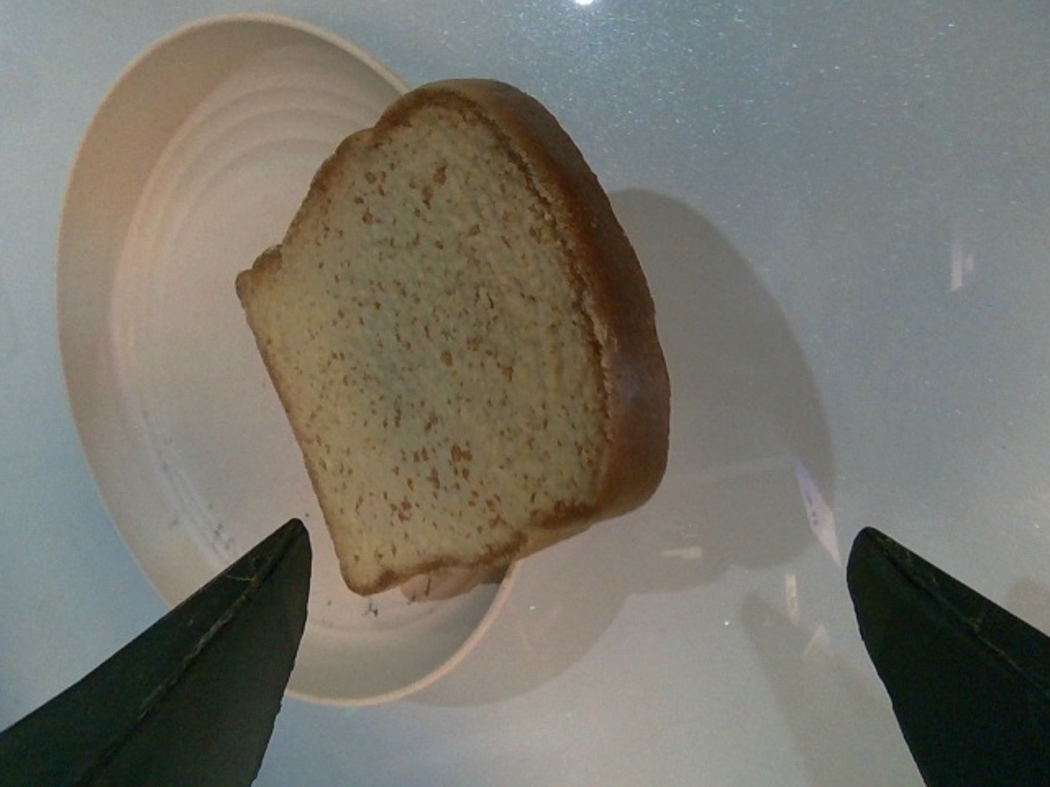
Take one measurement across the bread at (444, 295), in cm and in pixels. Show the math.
Physical size ≈ 10.0 cm
Endpoints: (378, 120), (540, 550)
Size in the image = sqrt((540 - 378)^2 + (550 - 120)^2) = 460 px
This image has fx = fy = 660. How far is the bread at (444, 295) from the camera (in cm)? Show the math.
Distance from the camera = focal length * physical size / size in the image = 660 * 10.0 / 460 = 14.3 cm
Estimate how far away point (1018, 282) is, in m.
0.14
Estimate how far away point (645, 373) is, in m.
0.12
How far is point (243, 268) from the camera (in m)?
0.24
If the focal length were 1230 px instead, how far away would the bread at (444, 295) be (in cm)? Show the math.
Distance from the camera = focal length * physical size / size in the image = 1230 * 10.0 / 460 = 26.7 cm
